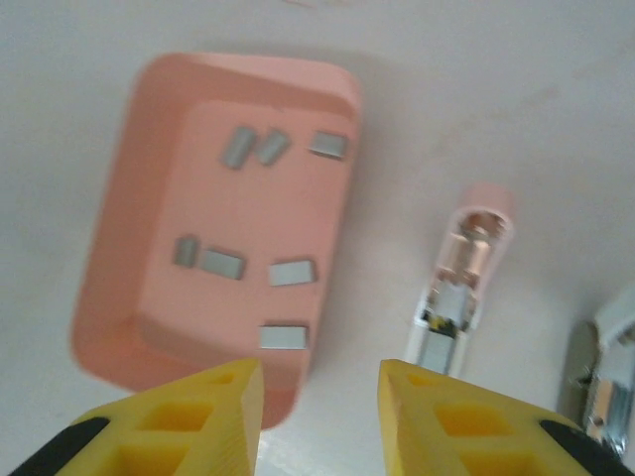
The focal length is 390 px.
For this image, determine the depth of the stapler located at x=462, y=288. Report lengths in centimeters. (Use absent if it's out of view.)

18 cm.

